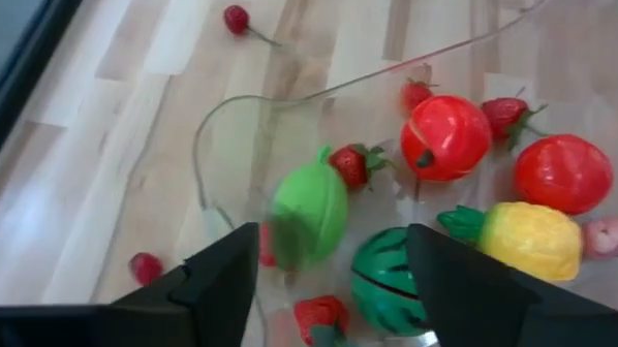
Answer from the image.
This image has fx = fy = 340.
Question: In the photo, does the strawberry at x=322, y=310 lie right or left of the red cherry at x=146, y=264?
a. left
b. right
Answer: b

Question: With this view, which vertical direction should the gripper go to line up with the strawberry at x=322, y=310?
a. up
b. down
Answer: b

